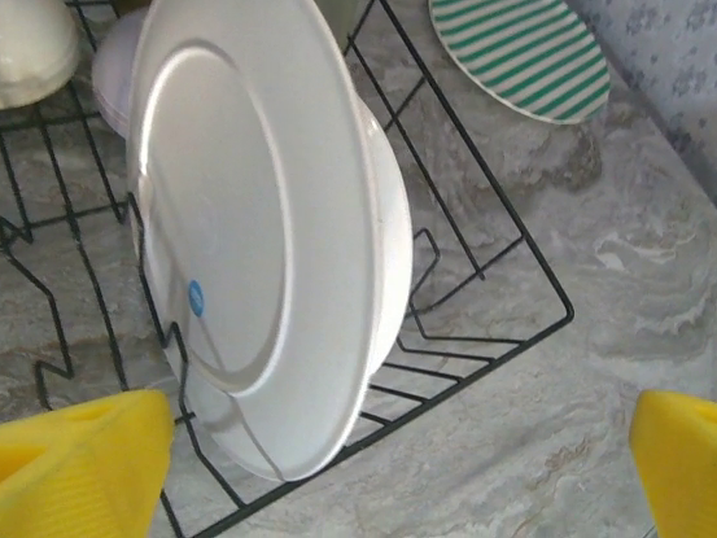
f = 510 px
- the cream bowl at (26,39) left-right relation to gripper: Left.
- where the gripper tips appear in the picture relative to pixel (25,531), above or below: Above.
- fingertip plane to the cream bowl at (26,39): 27.1 centimetres.
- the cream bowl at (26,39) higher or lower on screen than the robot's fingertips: Higher.
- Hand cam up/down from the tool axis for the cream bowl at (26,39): Up.
